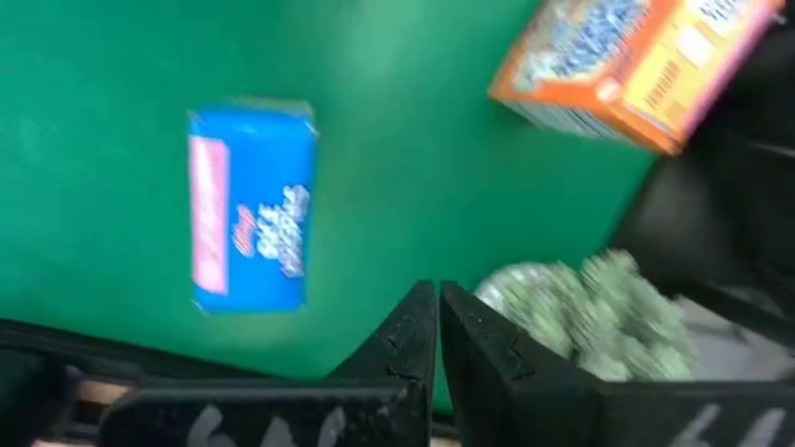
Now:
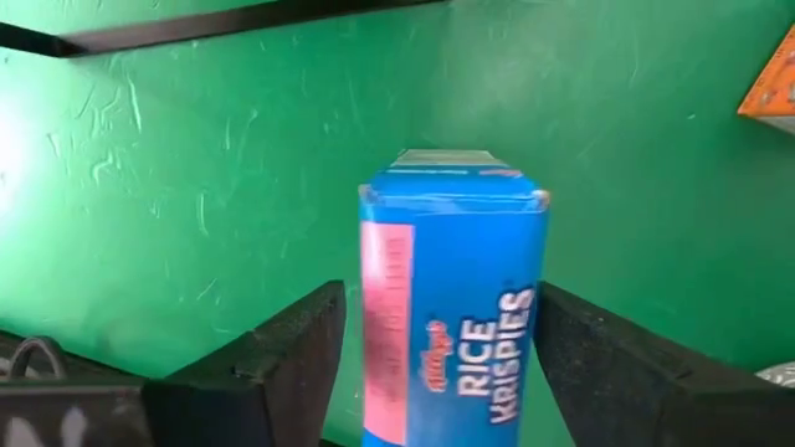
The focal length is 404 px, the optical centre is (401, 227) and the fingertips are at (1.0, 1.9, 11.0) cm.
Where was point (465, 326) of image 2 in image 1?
[260, 206]
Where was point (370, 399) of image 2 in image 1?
[199, 257]
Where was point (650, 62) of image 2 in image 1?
[435, 49]
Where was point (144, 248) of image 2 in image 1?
out of view
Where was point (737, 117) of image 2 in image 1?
[488, 99]
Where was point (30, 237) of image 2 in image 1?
out of view
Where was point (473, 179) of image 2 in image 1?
[266, 114]
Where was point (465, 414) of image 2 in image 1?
[266, 270]
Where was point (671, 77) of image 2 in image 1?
[448, 63]
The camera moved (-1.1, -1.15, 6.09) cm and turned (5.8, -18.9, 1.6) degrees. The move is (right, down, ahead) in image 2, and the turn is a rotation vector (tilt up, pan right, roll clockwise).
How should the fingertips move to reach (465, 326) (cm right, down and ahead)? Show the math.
Match in image 1: (260, 206)
Lens distortion: small
Without the rotation = (260, 206) rotated by (-5.8, 18.9, -1.6) degrees = (399, 249)
Disparity in y = 249 - 326 = -77 px
Pixels from centre = 249 - 227 = 22 px
Depth = (focal length * move down - pixels from centre * move ahead) / disparity = (404 * (-1.15) - 22 * 6.09) / (-77) = (-464.6 - 133.98) / (-77) = -598.58 / (-77) = 7.8 cm
Right of the camera = (x - centre x) * depth / focal length = (465 - 401) * 7.8 / 404 = 1.2 cm
Down from the camera = (y - centre y) * depth / focal length = (326 - 227) * 7.8 / 404 = 1.9 cm
From the fingertips = (right, down, depth) - fingertips = (1.2, 1.9, 7.8) - (1.0, 1.9, 11.0) = (0.2, 0.0, -3.2) cm
Between the fingers? maybe
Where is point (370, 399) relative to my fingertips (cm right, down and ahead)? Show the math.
Match in image 1: (199, 257)
Lens distortion: small
Without the rotation = (199, 257) rotated by (-5.8, 18.9, -1.6) degrees = (347, 297)
Disparity in y = 297 - 399 = -102 px
Pixels from centre = 297 - 227 = 70 px
Depth = (focal length * move down - pixels from centre * move ahead) / disparity = (404 * (-1.15) - 70 * 6.09) / (-102) = (-464.6 - 426.3) / (-102) = -890.9 / (-102) = 8.7 cm
Right of the camera = (x - centre x) * depth / focal length = (370 - 401) * 8.7 / 404 = -0.7 cm
Down from the camera = (y - centre y) * depth / focal length = (399 - 227) * 8.7 / 404 = 3.7 cm
From the fingertips = (right, down, depth) - fingertips = (-0.7, 3.7, 8.7) - (1.0, 1.9, 11.0) = (-1.7, 1.8, -2.3) cm
Between the fingers? maybe
